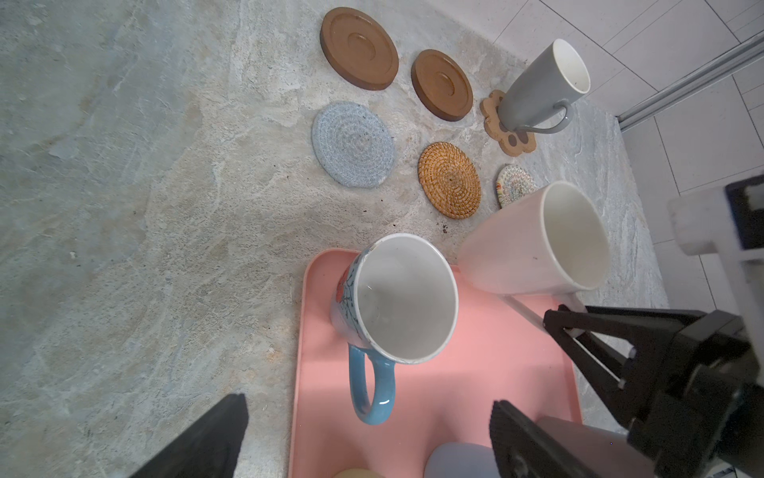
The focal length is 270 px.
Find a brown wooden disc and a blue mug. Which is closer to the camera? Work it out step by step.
Brown wooden disc: at (439, 78), depth ≈ 41.3 cm
Blue mug: at (404, 289), depth ≈ 24.1 cm
Comparison: 24.1 < 41.3
Answer: blue mug
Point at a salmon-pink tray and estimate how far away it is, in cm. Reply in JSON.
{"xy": [499, 361], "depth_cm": 33.8}
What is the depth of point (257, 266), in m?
0.248
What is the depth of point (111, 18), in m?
0.247
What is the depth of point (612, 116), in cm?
67.4
